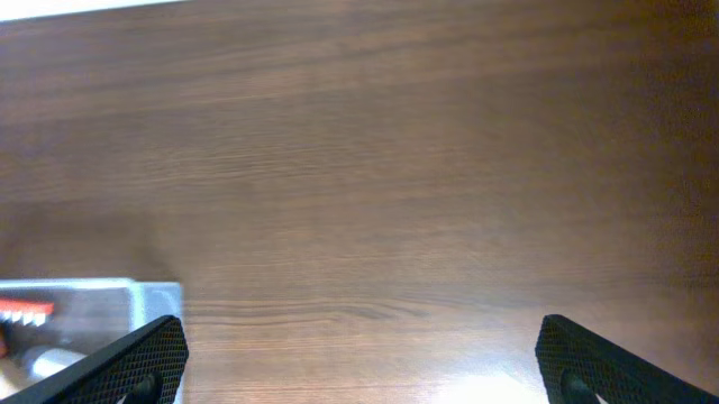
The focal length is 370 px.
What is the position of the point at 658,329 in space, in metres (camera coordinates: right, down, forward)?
(0.328, 0.140, 0.391)

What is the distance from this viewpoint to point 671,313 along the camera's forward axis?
393 mm

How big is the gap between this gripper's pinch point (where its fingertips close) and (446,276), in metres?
0.338

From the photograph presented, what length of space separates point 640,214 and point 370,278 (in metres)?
0.316

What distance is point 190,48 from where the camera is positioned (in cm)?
47.3

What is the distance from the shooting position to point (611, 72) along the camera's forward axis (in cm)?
43.5

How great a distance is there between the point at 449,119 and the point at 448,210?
0.362ft

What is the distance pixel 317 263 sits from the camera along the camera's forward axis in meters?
0.424

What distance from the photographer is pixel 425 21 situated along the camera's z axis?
45.8cm

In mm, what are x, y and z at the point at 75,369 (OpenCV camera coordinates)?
(-51, 31, 66)

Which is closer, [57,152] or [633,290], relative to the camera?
[633,290]

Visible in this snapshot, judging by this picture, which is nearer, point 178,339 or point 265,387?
point 178,339

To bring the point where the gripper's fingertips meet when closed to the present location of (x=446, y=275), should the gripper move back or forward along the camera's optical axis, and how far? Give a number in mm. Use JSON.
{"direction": "forward", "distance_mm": 318}

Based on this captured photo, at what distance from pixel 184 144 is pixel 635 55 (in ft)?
1.846

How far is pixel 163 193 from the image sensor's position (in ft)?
1.467

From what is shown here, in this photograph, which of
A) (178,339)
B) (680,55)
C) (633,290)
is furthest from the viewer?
(680,55)

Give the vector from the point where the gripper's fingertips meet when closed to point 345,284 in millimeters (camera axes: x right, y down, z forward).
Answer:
(-12, 61, 323)

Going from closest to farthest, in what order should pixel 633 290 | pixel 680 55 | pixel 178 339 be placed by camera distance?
pixel 178 339 → pixel 633 290 → pixel 680 55

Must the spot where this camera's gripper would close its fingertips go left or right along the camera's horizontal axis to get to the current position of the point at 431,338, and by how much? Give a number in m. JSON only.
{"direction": "right", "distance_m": 0.084}

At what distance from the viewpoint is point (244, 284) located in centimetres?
42.5

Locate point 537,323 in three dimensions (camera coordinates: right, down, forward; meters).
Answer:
(0.200, 0.136, 0.399)

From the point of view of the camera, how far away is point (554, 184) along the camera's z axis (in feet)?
1.378

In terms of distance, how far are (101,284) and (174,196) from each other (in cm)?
13.4

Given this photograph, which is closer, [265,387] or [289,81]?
[265,387]

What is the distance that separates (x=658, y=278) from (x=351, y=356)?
35.1 centimetres

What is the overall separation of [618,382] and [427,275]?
354mm

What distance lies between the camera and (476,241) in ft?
1.365
